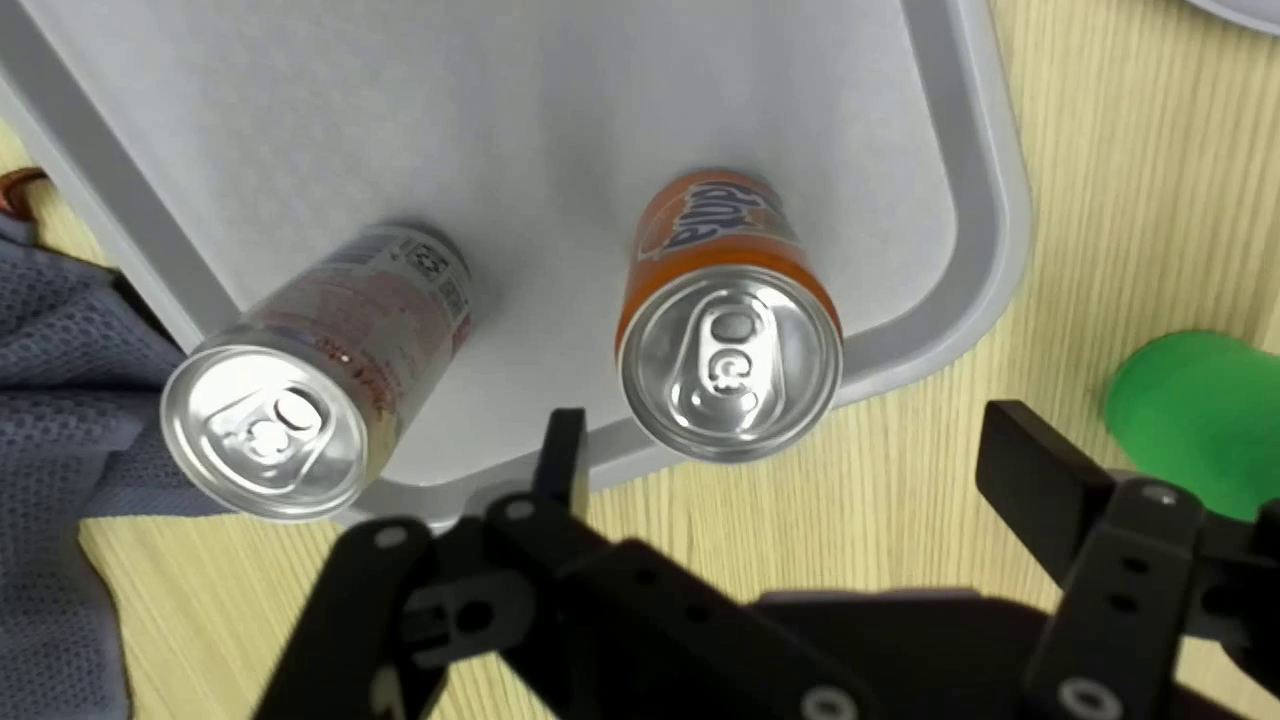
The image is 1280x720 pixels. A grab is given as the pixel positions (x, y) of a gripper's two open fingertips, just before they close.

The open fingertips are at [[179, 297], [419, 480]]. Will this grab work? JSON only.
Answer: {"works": true}

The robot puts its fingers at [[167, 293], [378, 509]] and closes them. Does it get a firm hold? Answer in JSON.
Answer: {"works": true}

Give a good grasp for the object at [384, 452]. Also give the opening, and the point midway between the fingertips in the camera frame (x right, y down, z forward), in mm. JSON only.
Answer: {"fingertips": [[202, 295], [424, 461]], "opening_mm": 77, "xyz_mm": [-96, 9, 214]}

